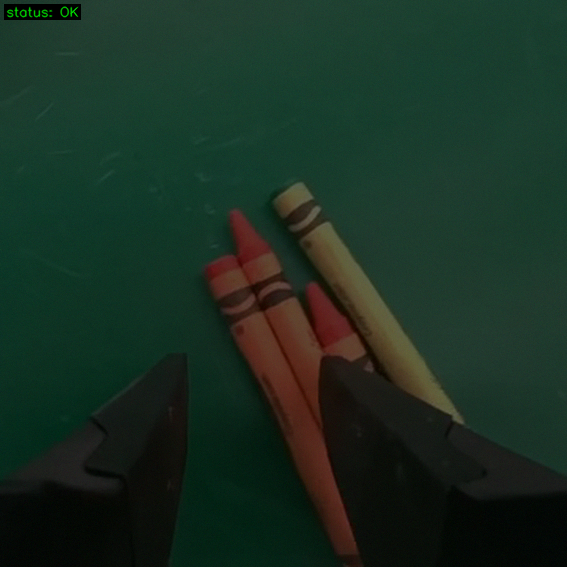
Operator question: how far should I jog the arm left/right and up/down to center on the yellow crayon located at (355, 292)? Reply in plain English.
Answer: The planar move that aligns the end effector with the yellow crayon located at (355, 292) is 2.3 cm to the right and 1.5 cm up.
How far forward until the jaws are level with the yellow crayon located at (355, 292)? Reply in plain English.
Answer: To be level with the yellow crayon located at (355, 292), the gripper must still advance 1.3 cm.
